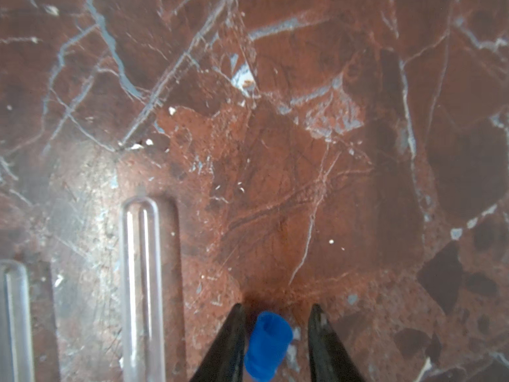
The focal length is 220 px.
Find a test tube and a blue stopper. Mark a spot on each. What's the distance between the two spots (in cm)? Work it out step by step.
Test tube: pixel (140, 244), depth: about 9.1 cm
Blue stopper: pixel (272, 336), depth: about 9.2 cm
Offset in the image plane: about 6.5 cm
Depth offset = 9.2 - 9.1 = 0.1 cm
Distance = sqrt(offset in the image plane^2 + depth offset^2) = sqrt(6.5^2 + 0.1^2) = 6.5 cm
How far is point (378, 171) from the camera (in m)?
0.103
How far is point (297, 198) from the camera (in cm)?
10.0
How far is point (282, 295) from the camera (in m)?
0.100
